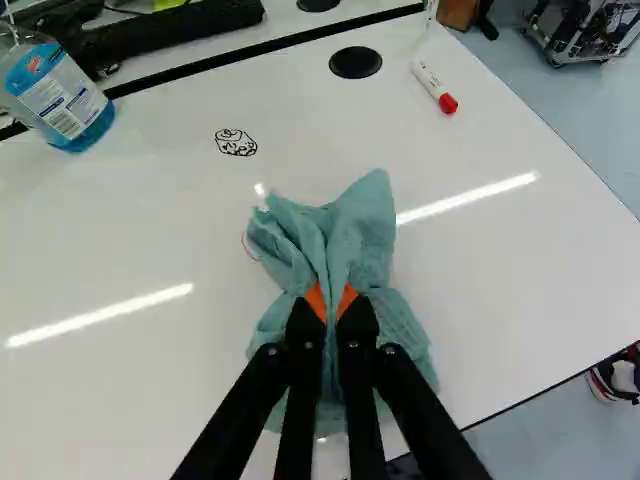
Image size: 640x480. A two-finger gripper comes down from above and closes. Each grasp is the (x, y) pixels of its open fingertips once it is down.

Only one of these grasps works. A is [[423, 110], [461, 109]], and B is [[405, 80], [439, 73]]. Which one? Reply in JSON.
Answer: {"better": "B", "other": "off_balance"}

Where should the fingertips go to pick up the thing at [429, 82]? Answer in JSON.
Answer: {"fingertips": [[403, 79], [457, 94]]}

